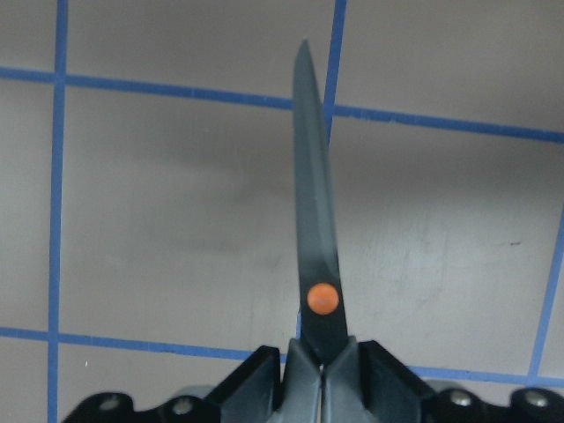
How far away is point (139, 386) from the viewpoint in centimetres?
40.8

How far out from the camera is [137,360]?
403 mm

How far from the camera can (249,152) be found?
1.230 ft

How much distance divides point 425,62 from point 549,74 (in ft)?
0.378

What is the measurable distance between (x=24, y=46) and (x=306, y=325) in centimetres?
37.0

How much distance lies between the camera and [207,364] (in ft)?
1.330

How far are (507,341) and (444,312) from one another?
7.3 centimetres

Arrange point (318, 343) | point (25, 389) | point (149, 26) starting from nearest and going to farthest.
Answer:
point (318, 343) → point (149, 26) → point (25, 389)

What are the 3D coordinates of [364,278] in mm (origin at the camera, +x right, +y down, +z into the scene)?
(76, 66, 395)

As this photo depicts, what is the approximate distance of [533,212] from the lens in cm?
38.9

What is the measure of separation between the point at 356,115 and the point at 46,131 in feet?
0.926

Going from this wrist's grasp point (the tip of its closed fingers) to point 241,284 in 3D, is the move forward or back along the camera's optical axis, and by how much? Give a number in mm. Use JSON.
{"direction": "forward", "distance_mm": 233}

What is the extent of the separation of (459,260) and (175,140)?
29.2cm

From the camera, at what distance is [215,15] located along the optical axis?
35.6cm

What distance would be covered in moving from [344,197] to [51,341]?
12.55 inches

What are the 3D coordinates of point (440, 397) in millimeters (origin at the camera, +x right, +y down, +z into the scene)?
(41, 50, 109)

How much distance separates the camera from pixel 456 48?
36.4 cm

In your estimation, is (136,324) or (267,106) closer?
(267,106)

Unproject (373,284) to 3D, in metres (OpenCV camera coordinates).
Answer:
(0.085, 0.071, 0.396)

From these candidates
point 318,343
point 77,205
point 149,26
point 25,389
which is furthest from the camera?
point 25,389

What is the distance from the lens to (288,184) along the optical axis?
380 mm

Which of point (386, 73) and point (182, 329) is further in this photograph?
point (182, 329)

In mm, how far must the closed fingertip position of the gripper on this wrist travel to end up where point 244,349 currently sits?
261

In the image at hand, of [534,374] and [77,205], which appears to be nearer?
[77,205]

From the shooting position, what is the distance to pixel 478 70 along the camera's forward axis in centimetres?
36.8

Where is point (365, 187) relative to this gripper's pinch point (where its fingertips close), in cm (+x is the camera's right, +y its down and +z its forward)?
(6.2, -8.1, 22.1)

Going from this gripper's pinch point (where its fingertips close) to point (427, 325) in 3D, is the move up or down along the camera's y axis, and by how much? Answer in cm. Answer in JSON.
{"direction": "down", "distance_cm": 5.5}
